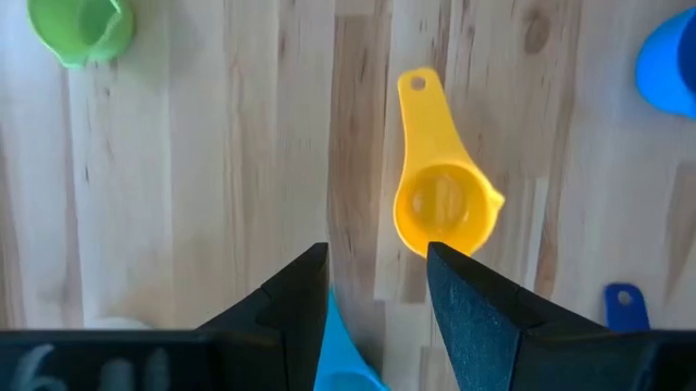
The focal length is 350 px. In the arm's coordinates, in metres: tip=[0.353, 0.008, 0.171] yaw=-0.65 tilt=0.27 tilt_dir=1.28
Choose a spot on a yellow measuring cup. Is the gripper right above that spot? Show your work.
Yellow measuring cup: at (448, 202)
Going straight down, the gripper lands at: (385, 201)
Offset right in the image ≈ 0.051 m
Offset up in the image ≈ -0.001 m
Image right, in the arm's axes = (cos(yaw), sin(yaw)) = (cos(-0.65), sin(-0.65)) = (0.796, -0.605)
Image up, in the arm's axes = (-sin(yaw), cos(yaw)) = (0.605, 0.796)
Move = offset right × image right + offset up × image up = 0.051 × (0.796, -0.605) + (-0.001) × (0.605, 0.796) = (0.040, -0.032) m
Target = tip + move = (0.353, 0.008) + (0.040, -0.032) = (0.393, -0.024) m
Distance to move = √(0.040² + (-0.032)²) = 0.051 m
Lined up (within 0.02 m)? 0.051 ≥ 0.02, so no
